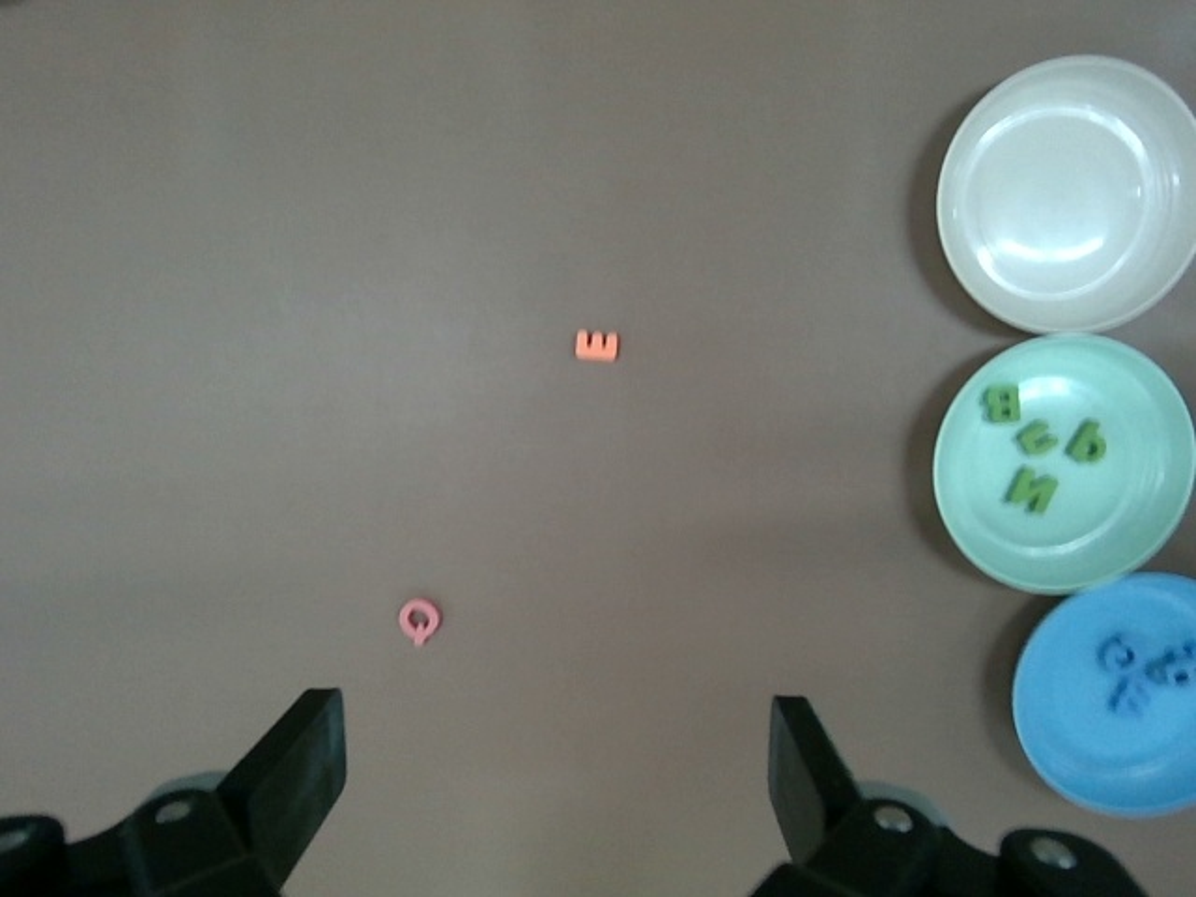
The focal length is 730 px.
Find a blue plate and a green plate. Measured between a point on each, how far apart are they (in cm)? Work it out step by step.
Blue plate: at (1084, 757), depth ~ 58.5 cm
Green plate: at (1139, 505), depth ~ 56.4 cm
Offset in the image plane ~ 20.9 cm
Depth offset = 58.5 - 56.4 = 2.1 cm
Straight-line distance = sqrt(offset in the image plane**2 + depth offset**2) = sqrt(20.9**2 + 2.1**2) = 21.0 cm
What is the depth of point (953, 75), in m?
0.548
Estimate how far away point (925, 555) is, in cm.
58.7
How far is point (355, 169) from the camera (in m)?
0.571
